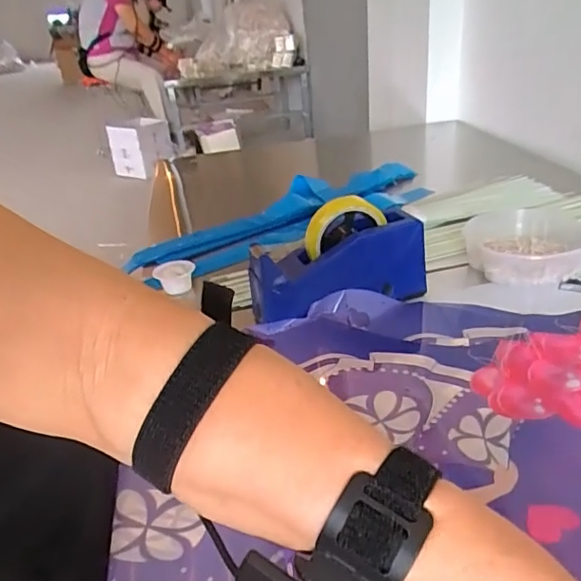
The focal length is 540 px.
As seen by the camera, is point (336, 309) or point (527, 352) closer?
point (527, 352)

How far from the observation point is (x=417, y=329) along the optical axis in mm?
580

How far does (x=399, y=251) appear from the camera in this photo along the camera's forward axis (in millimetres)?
615

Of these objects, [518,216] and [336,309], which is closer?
[336,309]

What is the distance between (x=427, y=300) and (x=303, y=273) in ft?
0.519

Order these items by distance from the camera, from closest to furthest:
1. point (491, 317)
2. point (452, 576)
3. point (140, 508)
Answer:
point (452, 576), point (140, 508), point (491, 317)

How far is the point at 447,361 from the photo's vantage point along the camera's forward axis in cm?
52.6

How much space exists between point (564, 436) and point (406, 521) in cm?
27.5

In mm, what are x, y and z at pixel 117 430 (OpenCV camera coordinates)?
(-73, 60, 232)

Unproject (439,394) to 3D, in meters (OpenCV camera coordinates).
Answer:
(0.137, 0.095, 0.479)

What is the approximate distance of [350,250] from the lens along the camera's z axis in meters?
0.598

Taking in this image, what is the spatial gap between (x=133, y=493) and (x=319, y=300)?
0.278m

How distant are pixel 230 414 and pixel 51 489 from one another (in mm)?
311

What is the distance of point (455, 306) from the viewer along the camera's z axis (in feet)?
2.017

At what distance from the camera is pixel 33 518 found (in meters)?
0.446

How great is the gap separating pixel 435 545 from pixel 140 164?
2.827 meters

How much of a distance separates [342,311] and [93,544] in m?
0.331

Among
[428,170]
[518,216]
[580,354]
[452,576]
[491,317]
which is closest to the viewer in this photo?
[452,576]

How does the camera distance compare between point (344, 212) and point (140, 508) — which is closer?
point (140, 508)

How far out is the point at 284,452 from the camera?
0.208 m

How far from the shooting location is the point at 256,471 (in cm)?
21.0

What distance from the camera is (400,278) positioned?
0.628m

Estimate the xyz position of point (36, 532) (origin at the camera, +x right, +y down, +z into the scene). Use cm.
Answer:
(-20.7, 19.9, 44.6)
